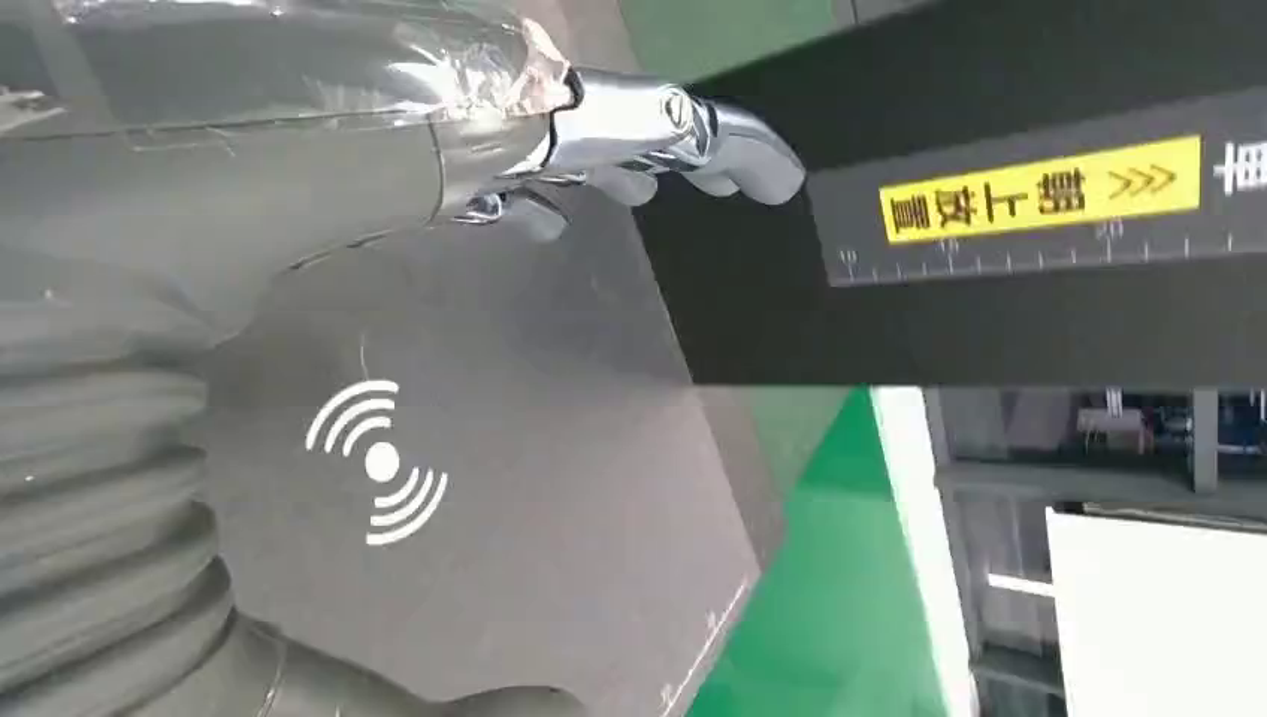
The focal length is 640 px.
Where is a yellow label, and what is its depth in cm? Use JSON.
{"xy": [1137, 179], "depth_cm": 19.4}
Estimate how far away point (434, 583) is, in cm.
22.8
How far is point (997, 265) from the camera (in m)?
0.23
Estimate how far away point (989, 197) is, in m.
0.22
